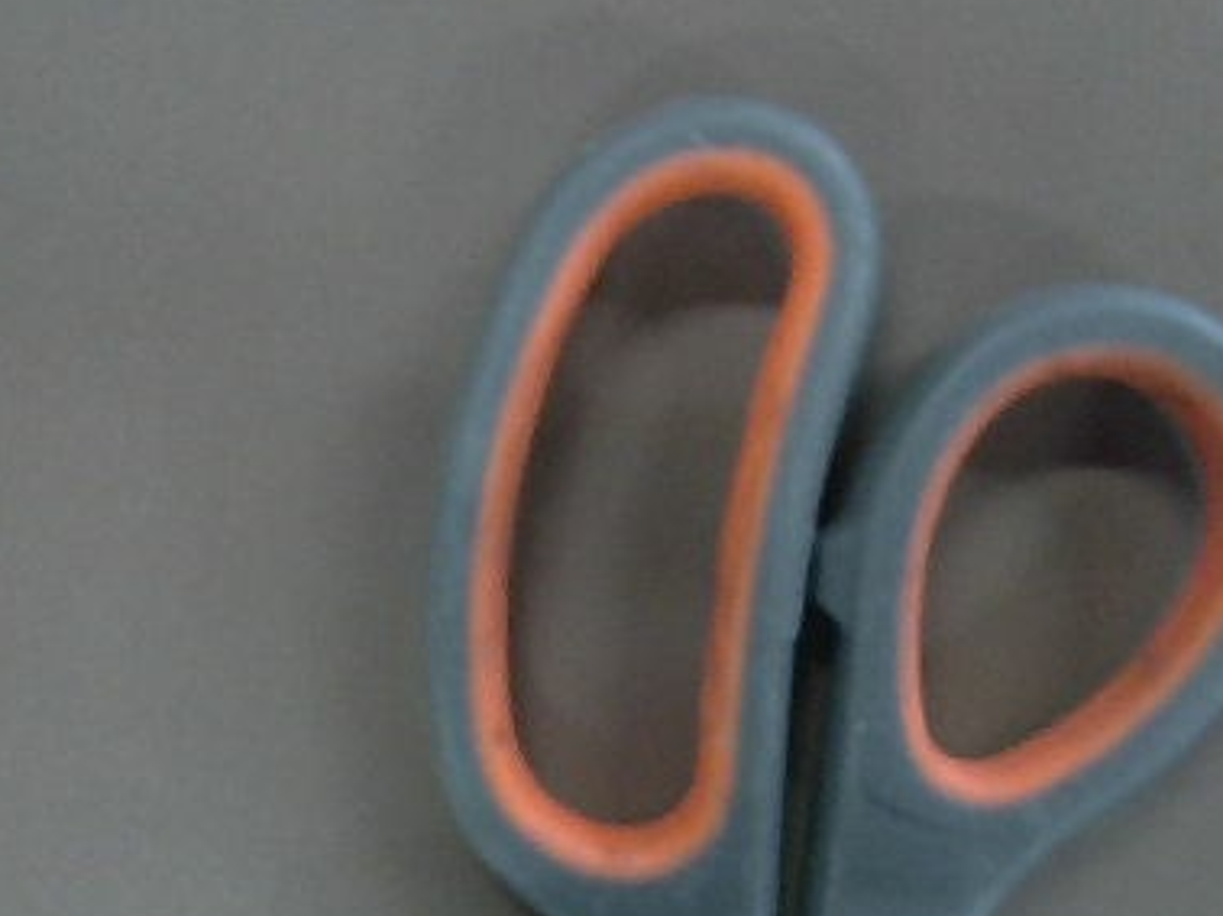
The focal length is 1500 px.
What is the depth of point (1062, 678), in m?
0.14
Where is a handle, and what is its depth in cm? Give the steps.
Position in the image: (661, 898)
Endpoints: (434, 629), (787, 676)
Span in the image = sqrt((787 - 434)^2 + (676 - 629)^2) = 356 px
Physical span ≈ 3.3 cm
Distance from the camera = focal length * physical span / span in the image = 1500 * 3.3 / 356 = 13.9 cm
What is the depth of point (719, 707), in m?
0.13
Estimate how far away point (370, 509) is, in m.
0.14
